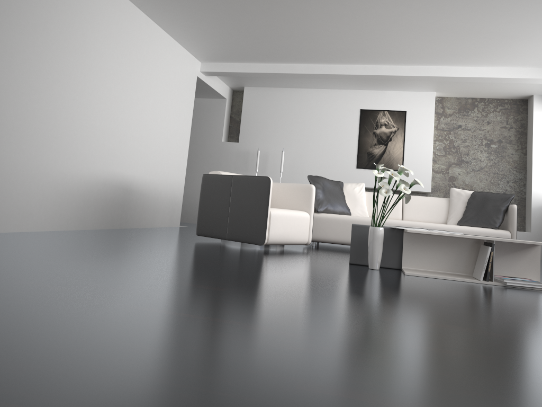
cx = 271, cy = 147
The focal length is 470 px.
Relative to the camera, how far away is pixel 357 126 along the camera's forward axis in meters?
7.80

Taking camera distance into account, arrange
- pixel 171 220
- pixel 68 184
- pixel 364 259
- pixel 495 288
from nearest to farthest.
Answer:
pixel 495 288
pixel 364 259
pixel 68 184
pixel 171 220

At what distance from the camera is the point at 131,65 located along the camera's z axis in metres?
5.25

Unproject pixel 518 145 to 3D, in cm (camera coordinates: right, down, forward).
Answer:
(396, -3, 744)

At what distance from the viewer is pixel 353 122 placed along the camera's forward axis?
25.7ft

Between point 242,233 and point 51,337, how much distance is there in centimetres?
310

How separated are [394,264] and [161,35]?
13.2ft

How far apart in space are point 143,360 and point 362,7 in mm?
4352

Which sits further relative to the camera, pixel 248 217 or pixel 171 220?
pixel 171 220

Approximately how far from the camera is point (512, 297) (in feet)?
8.72

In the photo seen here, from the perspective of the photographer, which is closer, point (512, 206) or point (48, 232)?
point (48, 232)

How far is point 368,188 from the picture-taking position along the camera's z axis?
25.7 ft

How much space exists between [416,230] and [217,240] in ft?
6.92

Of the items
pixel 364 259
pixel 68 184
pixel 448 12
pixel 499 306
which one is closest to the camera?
pixel 499 306

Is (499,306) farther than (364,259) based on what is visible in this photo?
No

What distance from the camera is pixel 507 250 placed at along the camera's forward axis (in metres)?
3.45

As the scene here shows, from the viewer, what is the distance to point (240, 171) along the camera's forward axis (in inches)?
321

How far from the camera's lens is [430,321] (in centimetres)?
178

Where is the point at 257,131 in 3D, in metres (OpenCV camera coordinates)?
(-0.24, -0.29, 8.19)

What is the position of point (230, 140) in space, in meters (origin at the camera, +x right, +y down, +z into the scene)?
(-0.75, -0.13, 8.58)

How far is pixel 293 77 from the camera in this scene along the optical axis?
702 cm

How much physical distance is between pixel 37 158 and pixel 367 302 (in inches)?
122

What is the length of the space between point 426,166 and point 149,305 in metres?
6.52
